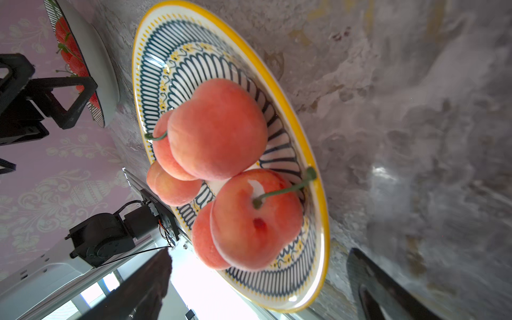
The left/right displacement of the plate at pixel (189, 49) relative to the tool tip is 5 cm to the left.
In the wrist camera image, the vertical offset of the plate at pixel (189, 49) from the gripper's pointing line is 9 cm up.
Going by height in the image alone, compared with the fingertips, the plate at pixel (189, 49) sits higher.
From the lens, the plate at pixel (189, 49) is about 12 cm away.
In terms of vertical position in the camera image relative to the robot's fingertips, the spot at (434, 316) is further down.
